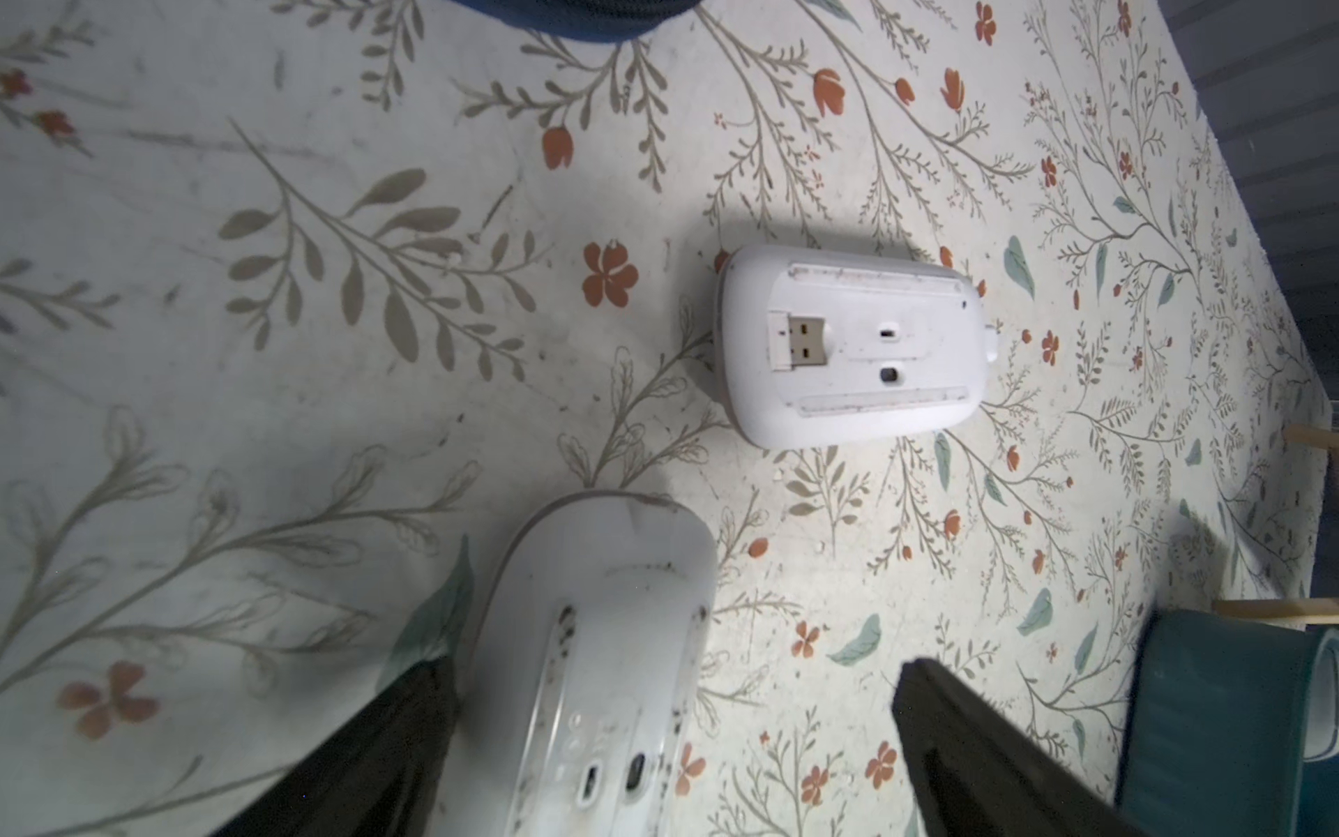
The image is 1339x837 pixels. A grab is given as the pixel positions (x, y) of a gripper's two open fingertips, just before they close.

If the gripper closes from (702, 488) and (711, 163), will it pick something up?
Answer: No

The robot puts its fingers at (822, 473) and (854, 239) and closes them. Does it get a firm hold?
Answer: Yes

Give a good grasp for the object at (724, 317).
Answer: [[838, 233], [840, 472]]

